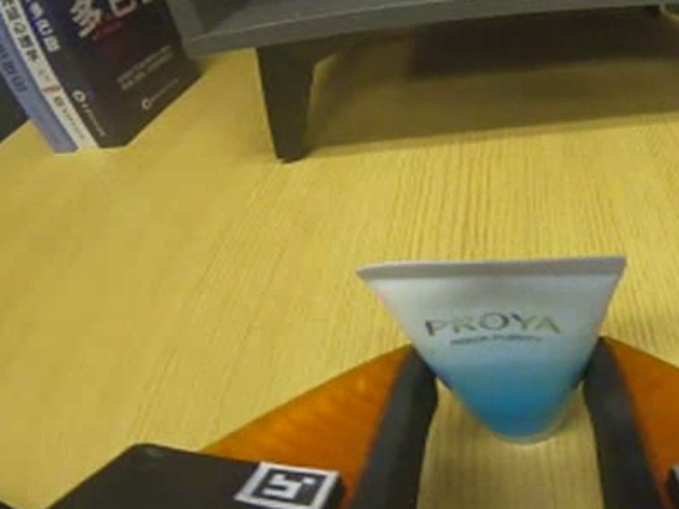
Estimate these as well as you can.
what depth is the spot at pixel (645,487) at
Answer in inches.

Roughly 3.1 in.

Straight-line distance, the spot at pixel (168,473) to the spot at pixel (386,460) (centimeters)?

Roughly 4.2 cm.

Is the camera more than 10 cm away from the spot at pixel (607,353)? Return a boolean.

True

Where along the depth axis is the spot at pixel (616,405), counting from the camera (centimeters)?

Roughly 11.0 cm.

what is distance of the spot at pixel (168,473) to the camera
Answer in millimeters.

Roughly 92 mm.

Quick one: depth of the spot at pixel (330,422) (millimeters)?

Roughly 123 mm.

